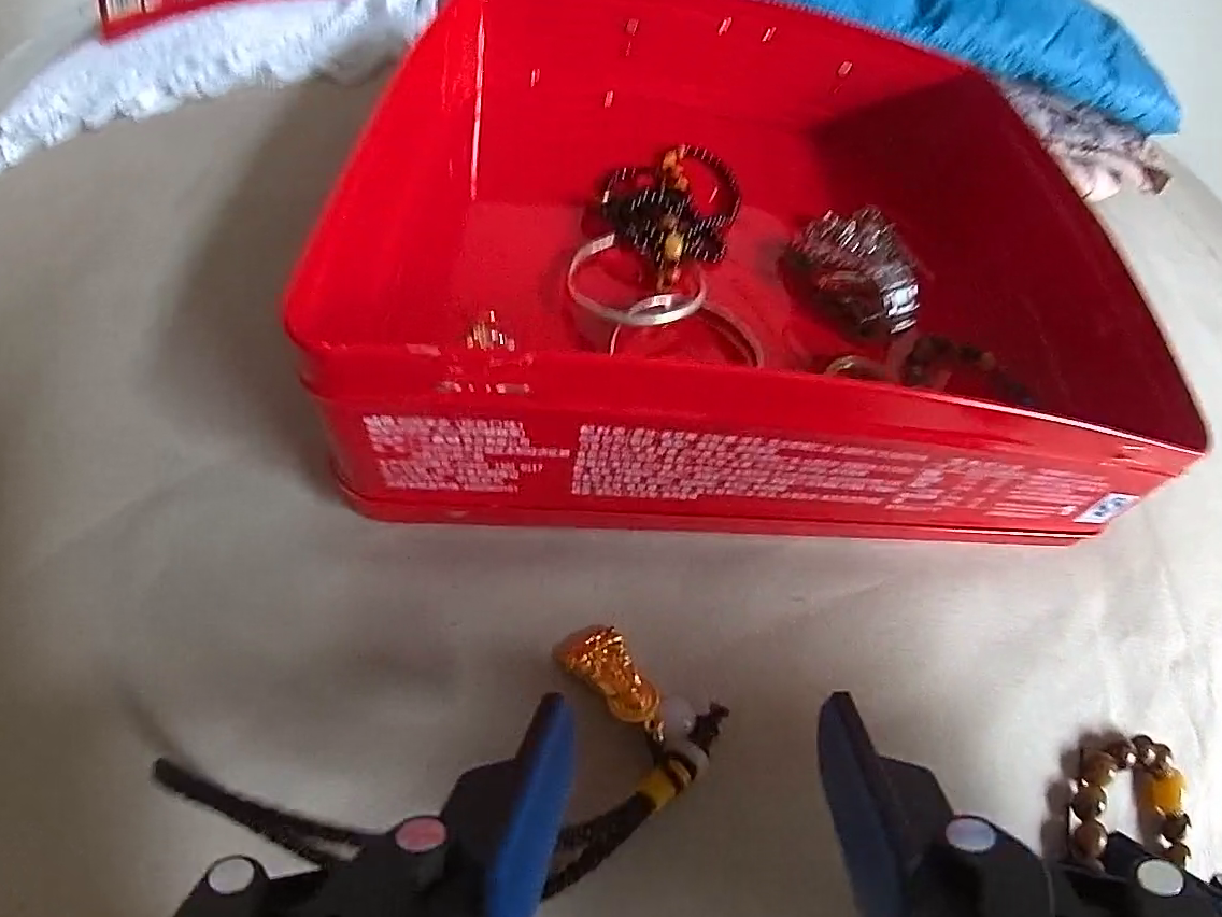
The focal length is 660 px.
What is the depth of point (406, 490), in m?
0.143
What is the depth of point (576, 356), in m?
0.109
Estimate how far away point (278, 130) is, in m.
0.205
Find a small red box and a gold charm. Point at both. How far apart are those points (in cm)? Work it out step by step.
Small red box: pixel (543, 80), depth ≈ 24.2 cm
Gold charm: pixel (597, 653), depth ≈ 15.3 cm
Difference across the image ≈ 24.7 cm
Depth difference = 24.2 - 15.3 = 8.9 cm
Distance = √(difference across the image² + depth difference²) = √(24.7² + 8.9²) = 26.3 cm
